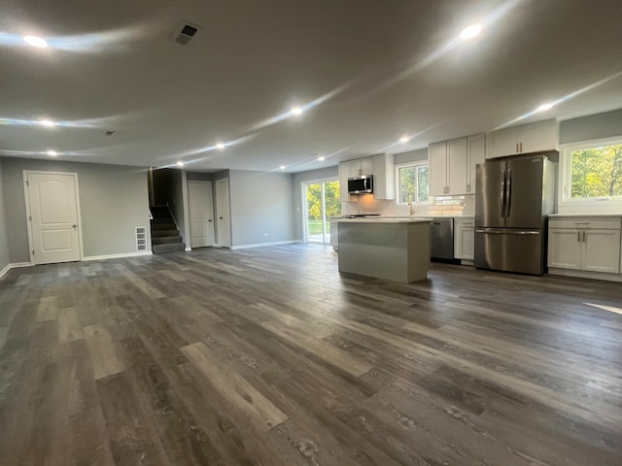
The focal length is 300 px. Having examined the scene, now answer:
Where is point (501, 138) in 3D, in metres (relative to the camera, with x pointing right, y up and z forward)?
(3.36, 1.67, 5.26)

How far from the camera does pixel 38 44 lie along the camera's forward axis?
229cm

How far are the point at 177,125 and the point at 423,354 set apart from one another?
4.53 meters

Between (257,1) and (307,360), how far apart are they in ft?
8.26

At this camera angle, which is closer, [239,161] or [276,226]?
[239,161]

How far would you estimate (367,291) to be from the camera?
4.09 meters

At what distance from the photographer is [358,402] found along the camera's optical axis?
1770mm

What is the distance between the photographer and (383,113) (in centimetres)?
422

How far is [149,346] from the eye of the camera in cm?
261

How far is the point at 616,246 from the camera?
13.8ft

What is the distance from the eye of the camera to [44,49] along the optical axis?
2.38 meters

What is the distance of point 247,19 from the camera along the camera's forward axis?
2.13m

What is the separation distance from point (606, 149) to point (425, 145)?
2.86 meters

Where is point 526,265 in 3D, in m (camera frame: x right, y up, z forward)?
(3.48, -0.53, 4.84)

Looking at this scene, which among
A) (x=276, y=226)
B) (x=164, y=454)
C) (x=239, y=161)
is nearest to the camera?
(x=164, y=454)

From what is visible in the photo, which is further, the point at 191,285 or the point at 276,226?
the point at 276,226

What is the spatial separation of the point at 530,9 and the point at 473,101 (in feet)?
6.16

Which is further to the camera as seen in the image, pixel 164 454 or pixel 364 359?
pixel 364 359

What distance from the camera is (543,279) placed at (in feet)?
15.0

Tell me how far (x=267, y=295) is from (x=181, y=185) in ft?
22.1

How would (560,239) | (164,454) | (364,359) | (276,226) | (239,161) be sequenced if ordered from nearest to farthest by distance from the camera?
1. (164,454)
2. (364,359)
3. (560,239)
4. (239,161)
5. (276,226)

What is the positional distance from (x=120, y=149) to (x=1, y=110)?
2403 millimetres

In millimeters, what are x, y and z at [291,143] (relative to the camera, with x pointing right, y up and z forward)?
(-398, 1795, 5973)
